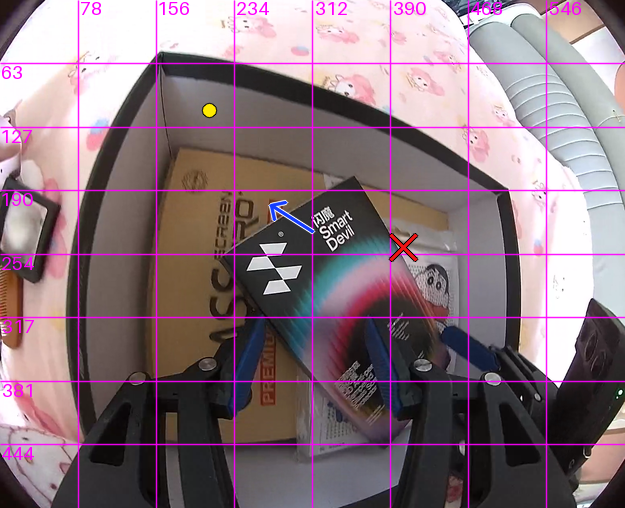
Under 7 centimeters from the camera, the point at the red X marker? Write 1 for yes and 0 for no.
0
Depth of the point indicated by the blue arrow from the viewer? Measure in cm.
Looks like 15.3 centimeters.
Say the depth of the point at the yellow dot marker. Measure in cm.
Around 11.7 centimeters.
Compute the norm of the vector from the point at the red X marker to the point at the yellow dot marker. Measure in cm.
About 16.0 centimeters apart.
